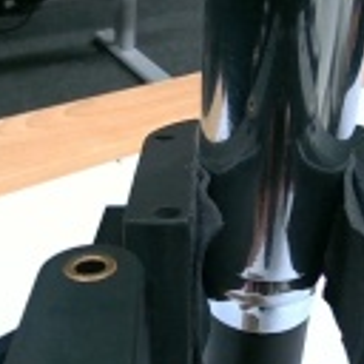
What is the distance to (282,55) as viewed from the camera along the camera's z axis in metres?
0.077

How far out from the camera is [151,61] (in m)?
1.890

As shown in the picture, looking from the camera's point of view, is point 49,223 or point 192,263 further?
point 49,223

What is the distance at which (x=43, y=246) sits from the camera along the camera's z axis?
284mm

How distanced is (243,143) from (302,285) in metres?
0.025

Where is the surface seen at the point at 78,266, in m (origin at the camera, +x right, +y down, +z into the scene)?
(-0.013, 0.010, 0.076)

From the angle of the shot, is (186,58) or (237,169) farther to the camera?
(186,58)

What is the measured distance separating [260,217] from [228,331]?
0.019 metres

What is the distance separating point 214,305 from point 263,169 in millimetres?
24

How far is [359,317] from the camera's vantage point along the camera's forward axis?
0.270ft

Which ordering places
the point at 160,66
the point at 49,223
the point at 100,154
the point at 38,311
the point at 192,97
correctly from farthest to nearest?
the point at 160,66, the point at 192,97, the point at 100,154, the point at 49,223, the point at 38,311

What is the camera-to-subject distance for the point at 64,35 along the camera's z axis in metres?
2.000

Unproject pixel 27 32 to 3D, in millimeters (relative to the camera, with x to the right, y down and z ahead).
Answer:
(-487, -472, 2001)

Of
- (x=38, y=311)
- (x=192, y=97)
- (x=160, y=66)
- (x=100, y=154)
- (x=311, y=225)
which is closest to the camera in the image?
(x=38, y=311)

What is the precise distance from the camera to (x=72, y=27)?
2.059m

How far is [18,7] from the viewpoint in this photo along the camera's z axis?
2.077 meters

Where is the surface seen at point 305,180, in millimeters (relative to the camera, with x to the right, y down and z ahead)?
(17, 0, 86)

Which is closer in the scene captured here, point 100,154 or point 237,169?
point 237,169

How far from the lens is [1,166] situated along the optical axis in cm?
35.8

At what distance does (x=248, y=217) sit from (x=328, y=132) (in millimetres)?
16

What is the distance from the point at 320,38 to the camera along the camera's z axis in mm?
76

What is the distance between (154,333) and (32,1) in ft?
7.159

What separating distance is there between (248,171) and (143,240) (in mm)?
18
